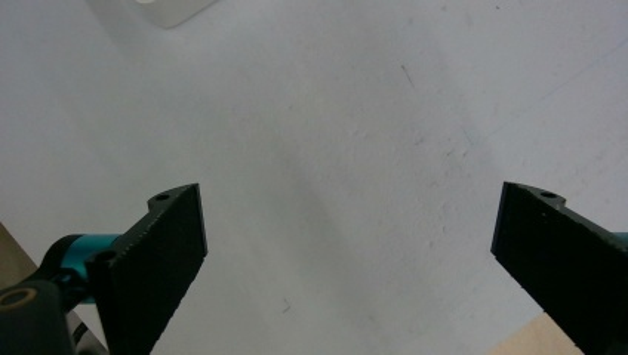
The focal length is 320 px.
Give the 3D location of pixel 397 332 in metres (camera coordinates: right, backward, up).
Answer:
(0.053, -0.202, -0.098)

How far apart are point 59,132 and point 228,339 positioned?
15.2 centimetres

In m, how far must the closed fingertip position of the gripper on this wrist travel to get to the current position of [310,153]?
0.079

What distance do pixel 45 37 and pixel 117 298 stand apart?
0.598 ft

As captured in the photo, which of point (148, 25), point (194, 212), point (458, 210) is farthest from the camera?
point (458, 210)

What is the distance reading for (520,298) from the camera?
0.208 m

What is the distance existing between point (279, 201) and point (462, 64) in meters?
0.137

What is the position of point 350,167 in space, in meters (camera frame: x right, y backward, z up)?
(0.022, -0.191, 0.005)

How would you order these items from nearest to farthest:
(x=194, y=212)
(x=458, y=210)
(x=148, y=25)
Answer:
1. (x=194, y=212)
2. (x=148, y=25)
3. (x=458, y=210)

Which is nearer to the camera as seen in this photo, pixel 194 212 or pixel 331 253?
pixel 194 212

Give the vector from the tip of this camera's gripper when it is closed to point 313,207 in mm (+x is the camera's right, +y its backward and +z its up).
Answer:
(-9, -78, -12)

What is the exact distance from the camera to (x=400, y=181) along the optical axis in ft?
0.637

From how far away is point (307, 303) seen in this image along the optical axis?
195 millimetres

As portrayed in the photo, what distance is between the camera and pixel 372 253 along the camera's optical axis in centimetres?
19.6

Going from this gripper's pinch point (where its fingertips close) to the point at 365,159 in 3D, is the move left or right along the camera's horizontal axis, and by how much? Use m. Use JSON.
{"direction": "right", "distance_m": 0.022}

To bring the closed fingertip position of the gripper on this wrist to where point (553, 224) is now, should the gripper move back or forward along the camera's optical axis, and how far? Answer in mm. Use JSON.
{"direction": "back", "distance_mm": 35}

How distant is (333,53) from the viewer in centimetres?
18.5

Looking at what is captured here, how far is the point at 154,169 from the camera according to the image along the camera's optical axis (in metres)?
0.181

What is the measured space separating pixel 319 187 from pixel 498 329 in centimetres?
15.1

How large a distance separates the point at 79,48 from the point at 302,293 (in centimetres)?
18.6

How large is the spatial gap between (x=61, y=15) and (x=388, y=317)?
0.833ft

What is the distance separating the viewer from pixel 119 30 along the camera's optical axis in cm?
17.4

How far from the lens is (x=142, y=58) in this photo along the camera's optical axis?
0.176m

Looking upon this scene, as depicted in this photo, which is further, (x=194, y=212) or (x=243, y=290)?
(x=243, y=290)

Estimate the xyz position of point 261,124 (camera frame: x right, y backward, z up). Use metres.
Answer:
(-0.030, -0.184, 0.030)

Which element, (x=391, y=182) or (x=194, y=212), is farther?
(x=391, y=182)

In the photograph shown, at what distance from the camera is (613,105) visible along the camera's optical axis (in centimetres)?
20.3
